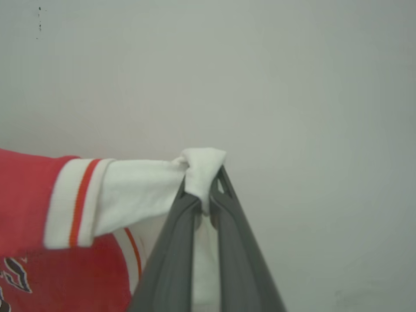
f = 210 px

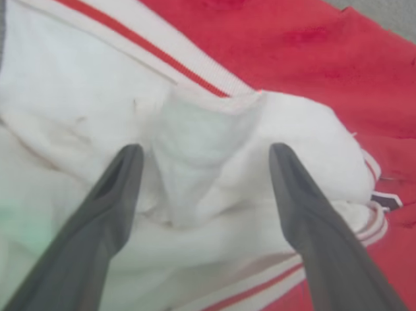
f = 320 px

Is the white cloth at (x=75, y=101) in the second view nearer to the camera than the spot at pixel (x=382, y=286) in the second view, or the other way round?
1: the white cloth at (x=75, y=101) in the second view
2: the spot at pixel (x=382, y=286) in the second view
2: the spot at pixel (x=382, y=286) in the second view
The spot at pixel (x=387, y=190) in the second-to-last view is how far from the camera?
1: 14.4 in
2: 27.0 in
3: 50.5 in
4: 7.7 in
1: 14.4 in
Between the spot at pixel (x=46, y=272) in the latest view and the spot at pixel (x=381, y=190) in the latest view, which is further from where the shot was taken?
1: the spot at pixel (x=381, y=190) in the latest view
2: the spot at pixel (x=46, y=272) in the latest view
1: the spot at pixel (x=381, y=190) in the latest view
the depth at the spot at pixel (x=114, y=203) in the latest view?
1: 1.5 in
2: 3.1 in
2: 3.1 in
